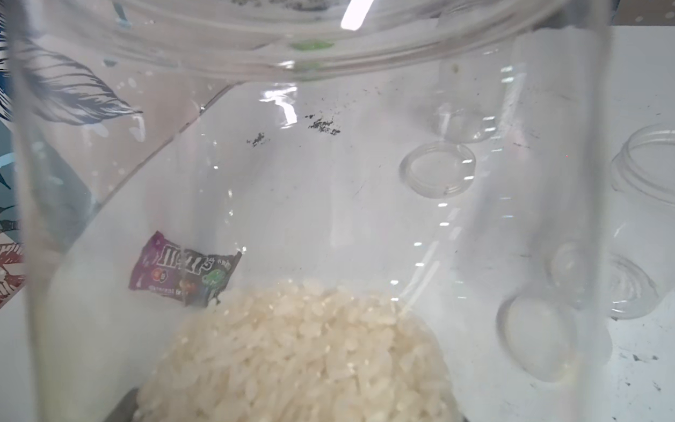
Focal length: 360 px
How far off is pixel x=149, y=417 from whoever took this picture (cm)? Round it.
It's about 7 cm away.
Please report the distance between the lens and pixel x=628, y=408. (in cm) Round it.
Around 26 cm.
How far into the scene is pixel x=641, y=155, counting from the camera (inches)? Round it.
9 in from the camera.
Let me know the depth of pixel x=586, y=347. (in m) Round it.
Somewhere near 0.28 m.
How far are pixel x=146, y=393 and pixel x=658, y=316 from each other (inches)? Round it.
I get 13 in.
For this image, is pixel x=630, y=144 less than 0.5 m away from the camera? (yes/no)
yes
